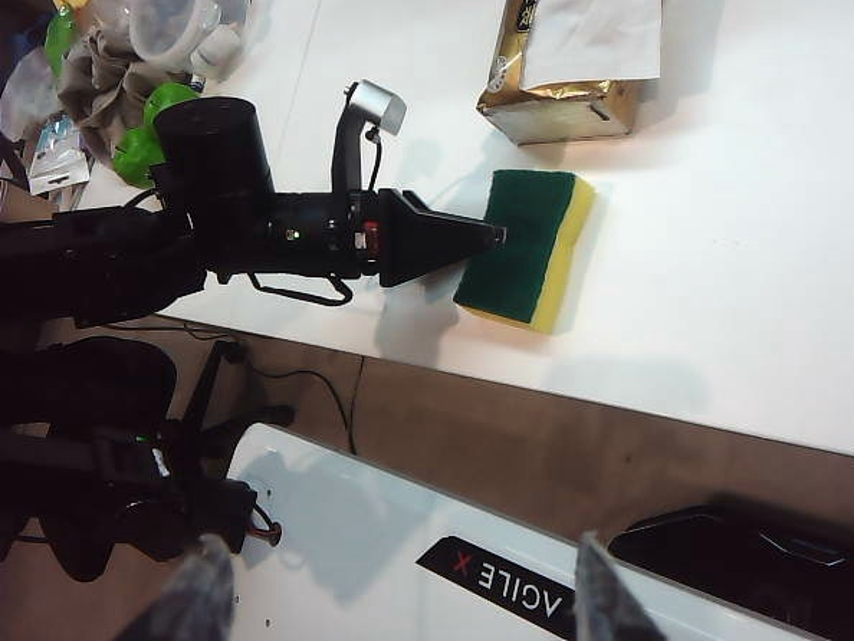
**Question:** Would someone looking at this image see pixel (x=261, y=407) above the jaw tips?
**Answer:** Yes.

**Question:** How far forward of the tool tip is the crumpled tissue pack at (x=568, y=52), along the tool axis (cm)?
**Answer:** The along-axis distance from the fingertips to the crumpled tissue pack at (x=568, y=52) works out to 36.7 cm.

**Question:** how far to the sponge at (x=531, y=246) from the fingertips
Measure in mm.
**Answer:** The straight-line distance between the gripper tips and the sponge at (x=531, y=246) is 343 mm.

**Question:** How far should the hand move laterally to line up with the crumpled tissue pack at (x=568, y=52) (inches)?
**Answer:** For the fingers to line up with the crumpled tissue pack at (x=568, y=52), the hand should shift 2.5 in right.

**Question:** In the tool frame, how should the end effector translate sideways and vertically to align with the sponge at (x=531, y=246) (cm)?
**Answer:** To line the gripper up with the sponge at (x=531, y=246) in its own frame, it should move 4.3 cm right and 11.5 cm down.

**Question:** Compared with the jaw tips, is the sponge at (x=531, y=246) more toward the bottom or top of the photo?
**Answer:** The sponge at (x=531, y=246) is closer to the top edge than the jaw tips.

